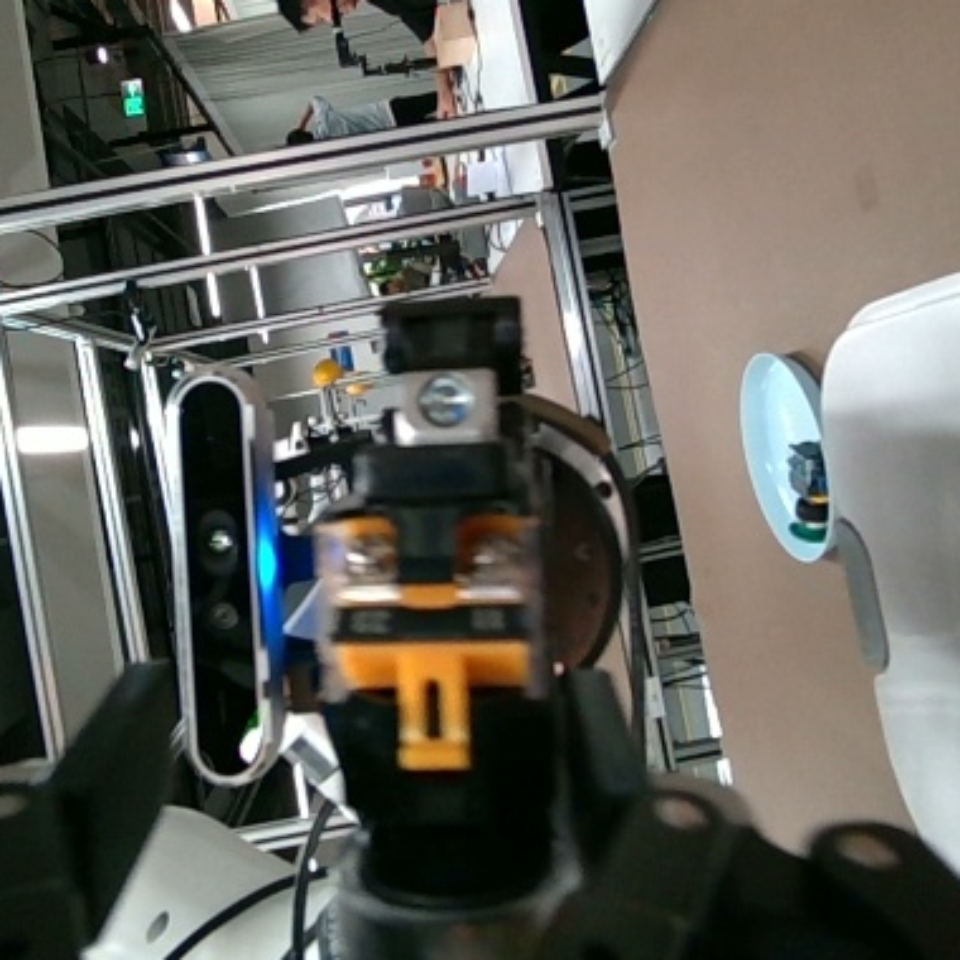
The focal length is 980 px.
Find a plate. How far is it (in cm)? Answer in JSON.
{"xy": [779, 397], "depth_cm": 84.8}
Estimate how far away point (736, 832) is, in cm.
11.1
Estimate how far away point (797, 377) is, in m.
0.800
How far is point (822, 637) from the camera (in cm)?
89.7
